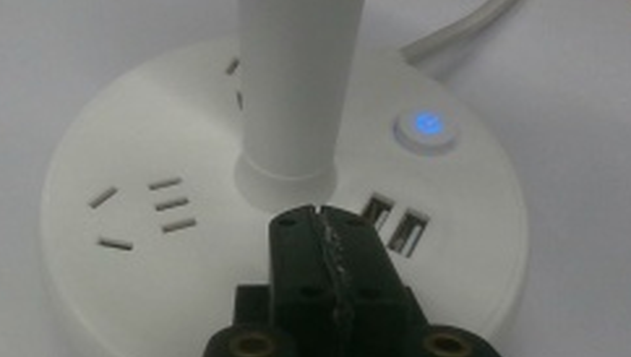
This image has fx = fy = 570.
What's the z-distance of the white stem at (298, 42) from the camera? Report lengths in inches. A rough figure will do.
3 in
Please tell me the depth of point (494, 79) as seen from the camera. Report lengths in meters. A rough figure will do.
0.22 m
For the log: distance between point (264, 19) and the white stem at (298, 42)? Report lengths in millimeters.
6 mm
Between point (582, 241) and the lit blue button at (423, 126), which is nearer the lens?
the lit blue button at (423, 126)
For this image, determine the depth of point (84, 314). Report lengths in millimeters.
108 mm
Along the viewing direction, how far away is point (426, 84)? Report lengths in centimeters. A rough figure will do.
17 cm
